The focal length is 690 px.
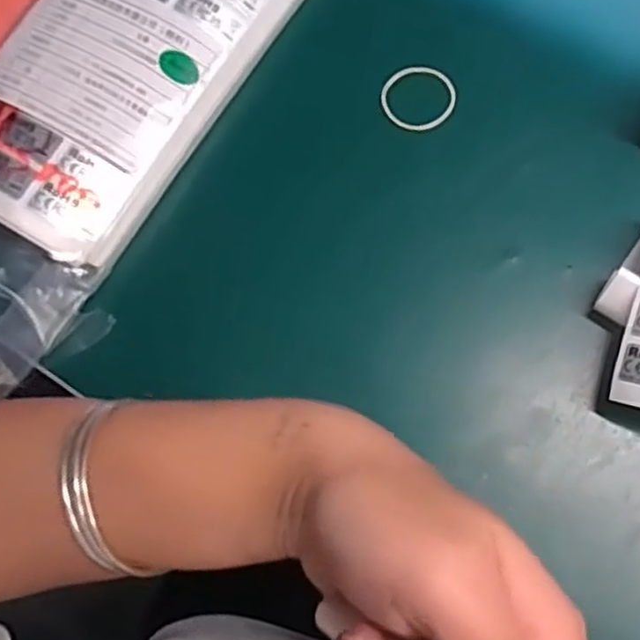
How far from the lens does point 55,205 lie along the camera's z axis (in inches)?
12.80

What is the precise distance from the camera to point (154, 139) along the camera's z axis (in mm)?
335

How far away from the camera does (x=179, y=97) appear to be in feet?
1.103

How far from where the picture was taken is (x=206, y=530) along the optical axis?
221 millimetres

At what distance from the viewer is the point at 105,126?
329 mm

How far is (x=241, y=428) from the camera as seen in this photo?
0.721ft

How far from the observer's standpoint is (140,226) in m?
0.342

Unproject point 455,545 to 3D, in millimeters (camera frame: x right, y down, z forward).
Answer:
(33, 54, 158)

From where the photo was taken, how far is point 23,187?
1.067 ft

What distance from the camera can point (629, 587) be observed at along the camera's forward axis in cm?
26.3
